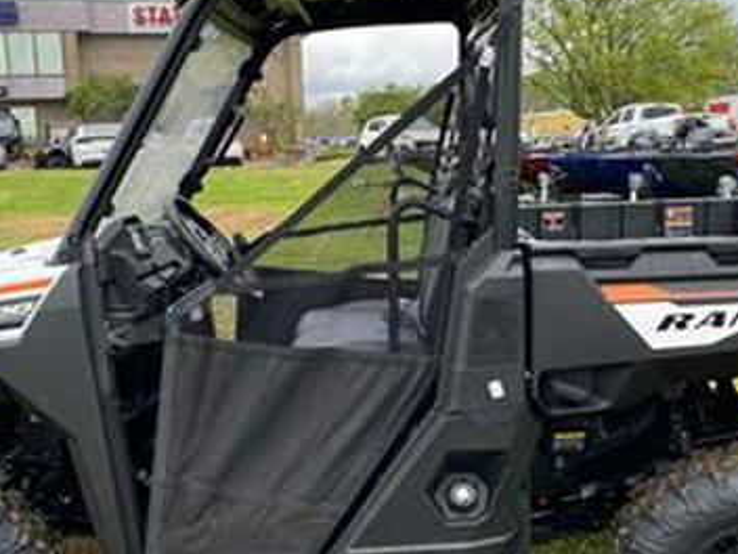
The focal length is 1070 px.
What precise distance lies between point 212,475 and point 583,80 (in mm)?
41288

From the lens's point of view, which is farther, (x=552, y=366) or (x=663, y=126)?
(x=663, y=126)

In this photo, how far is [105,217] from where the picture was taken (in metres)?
2.72

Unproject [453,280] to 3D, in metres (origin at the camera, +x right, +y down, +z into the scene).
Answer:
(0.21, 0.01, 2.65)

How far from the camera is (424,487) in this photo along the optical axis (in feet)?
8.64

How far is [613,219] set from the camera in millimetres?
4136

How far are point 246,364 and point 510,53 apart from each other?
994 millimetres

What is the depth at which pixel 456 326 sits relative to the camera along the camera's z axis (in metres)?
2.61

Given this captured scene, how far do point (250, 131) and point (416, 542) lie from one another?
1738mm

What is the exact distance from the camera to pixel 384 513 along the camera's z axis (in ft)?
8.65

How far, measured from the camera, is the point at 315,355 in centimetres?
267

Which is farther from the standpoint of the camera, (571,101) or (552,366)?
(571,101)

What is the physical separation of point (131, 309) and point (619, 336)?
1256 mm

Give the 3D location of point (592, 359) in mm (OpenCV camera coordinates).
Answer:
(558, 207, 2638)

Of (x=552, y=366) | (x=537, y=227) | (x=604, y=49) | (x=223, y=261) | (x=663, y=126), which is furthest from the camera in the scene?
(x=604, y=49)

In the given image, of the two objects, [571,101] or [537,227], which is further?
[571,101]

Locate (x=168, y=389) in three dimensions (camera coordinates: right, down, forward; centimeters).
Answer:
(-49, 28, 264)

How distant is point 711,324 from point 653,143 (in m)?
11.8

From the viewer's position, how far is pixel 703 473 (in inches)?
108

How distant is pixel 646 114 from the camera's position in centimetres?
3279

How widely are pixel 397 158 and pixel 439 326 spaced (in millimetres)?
468

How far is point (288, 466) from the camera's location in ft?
8.83

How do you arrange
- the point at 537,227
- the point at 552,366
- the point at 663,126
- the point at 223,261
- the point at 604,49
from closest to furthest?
the point at 552,366 < the point at 223,261 < the point at 537,227 < the point at 663,126 < the point at 604,49
